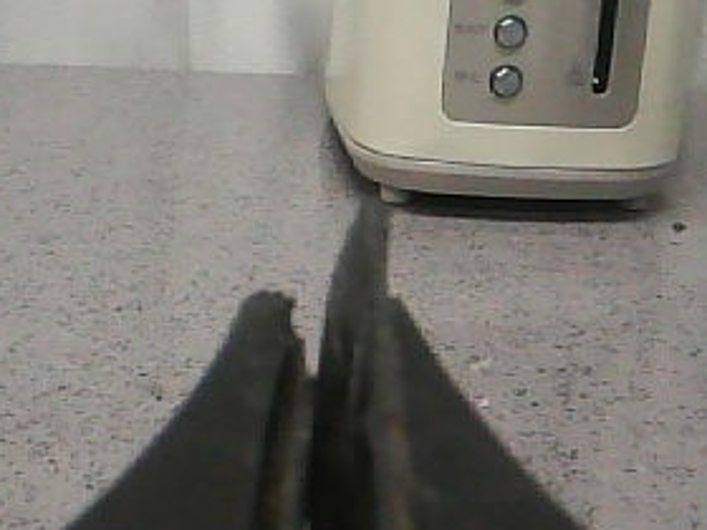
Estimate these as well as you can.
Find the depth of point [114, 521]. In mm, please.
80 mm
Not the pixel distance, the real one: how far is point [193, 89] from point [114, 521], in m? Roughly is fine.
0.66 m
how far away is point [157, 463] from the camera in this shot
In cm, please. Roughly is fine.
9 cm
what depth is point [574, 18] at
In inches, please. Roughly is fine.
20 in
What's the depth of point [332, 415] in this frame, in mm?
116 mm
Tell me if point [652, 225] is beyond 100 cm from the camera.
No
